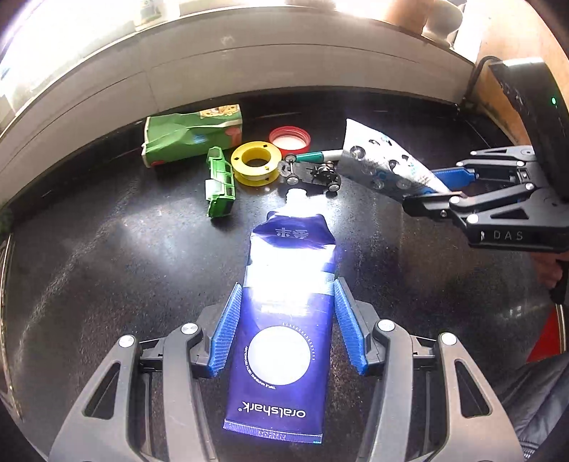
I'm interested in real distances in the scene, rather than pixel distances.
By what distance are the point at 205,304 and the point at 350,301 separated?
0.129 meters

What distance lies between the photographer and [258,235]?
0.131 metres

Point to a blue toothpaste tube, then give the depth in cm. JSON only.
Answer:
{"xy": [284, 342], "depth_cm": 10.1}

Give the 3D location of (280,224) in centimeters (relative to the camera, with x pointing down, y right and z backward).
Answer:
(-0.4, -0.2, -12.6)

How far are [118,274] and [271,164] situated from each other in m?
0.202

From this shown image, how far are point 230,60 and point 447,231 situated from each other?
356 mm

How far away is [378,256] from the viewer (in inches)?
7.96

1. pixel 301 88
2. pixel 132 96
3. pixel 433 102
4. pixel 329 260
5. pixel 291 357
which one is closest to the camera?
pixel 291 357

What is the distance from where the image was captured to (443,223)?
226 mm

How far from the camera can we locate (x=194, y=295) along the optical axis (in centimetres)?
17.7

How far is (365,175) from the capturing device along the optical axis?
15.1 cm

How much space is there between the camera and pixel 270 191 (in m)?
0.233

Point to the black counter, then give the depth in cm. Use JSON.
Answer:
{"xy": [104, 266], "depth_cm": 18.0}

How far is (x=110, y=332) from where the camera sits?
149 millimetres

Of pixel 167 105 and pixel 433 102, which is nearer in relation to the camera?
pixel 167 105

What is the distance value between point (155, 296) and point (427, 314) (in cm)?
26.2

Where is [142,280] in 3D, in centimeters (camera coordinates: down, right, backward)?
(4.8, -13.8, -17.8)

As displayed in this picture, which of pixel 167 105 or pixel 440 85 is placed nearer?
pixel 167 105

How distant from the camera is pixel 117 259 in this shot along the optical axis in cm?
18.6
